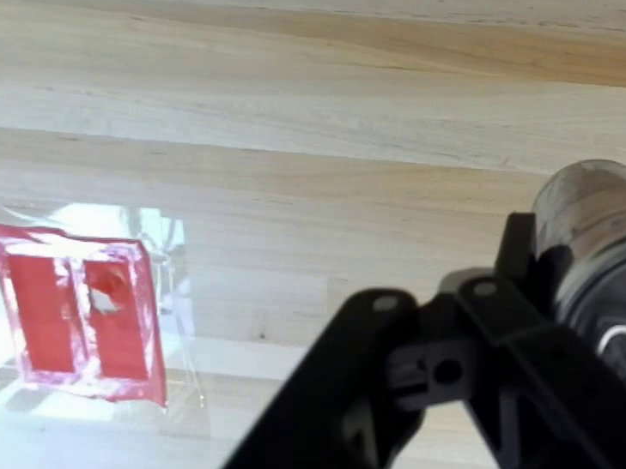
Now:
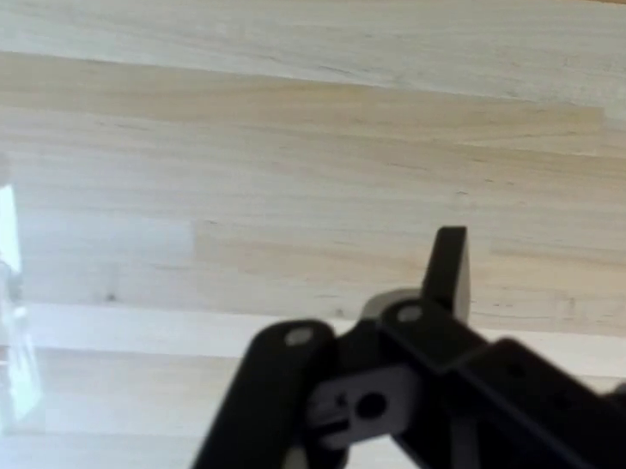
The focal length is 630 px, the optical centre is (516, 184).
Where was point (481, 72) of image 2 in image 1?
[580, 156]
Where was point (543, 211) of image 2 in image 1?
out of view
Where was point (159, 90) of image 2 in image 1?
[301, 172]
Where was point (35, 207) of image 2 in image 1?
[204, 263]
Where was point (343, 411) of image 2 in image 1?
on the gripper
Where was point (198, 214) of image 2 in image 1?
[333, 273]
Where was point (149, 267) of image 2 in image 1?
[293, 314]
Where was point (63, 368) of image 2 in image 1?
[225, 390]
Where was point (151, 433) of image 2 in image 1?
hidden
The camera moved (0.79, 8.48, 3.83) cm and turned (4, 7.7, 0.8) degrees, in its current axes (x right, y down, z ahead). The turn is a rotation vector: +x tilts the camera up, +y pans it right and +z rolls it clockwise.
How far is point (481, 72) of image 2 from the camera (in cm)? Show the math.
Match in image 1: (580, 156)
Lens distortion: small
Without the rotation = (580, 156) rotated by (-4, -7.7, -0.8) degrees = (495, 200)
Parallax in y = 200 - 72 = 128 px
Pixels from centre = 200 - 184 = 16 px
Depth = (focal length * move down - pixels from centre * move ahead) / parallax = (630 * 8.48 - 16 * 3.83) / 128 = (5342.4 - 61.28) / 128 = 5281.12 / 128 = 41.3 cm
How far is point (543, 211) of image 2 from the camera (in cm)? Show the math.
Match in image 1: out of view, so can't triangulate
Estimated depth ≈ 44.1 cm
